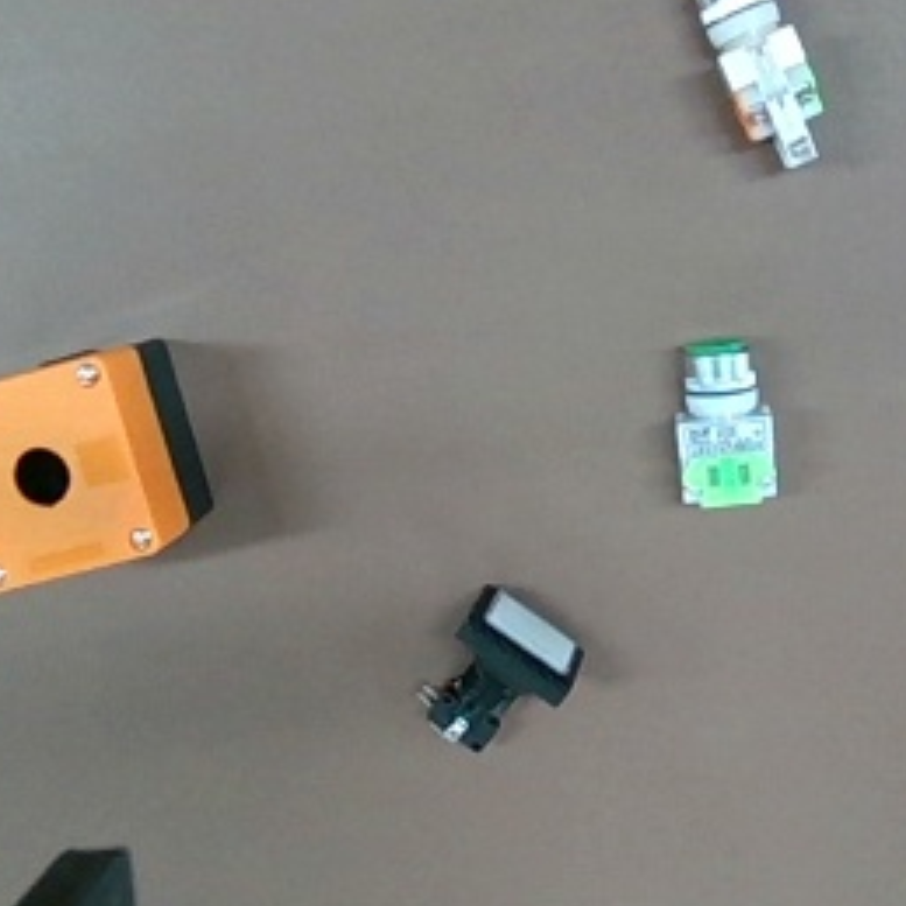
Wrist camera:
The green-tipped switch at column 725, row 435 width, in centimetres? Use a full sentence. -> To fit around the green-tipped switch at column 725, row 435, the fingers should spread 3.7 centimetres.
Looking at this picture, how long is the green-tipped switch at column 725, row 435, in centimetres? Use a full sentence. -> The span of the green-tipped switch at column 725, row 435 along its longest direction is 6.4 centimetres.
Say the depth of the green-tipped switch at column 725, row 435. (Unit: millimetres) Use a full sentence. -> The distance from the camera to the green-tipped switch at column 725, row 435 is 528 millimetres.
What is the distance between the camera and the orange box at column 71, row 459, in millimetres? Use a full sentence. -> The orange box at column 71, row 459 is at a depth of 496 millimetres.
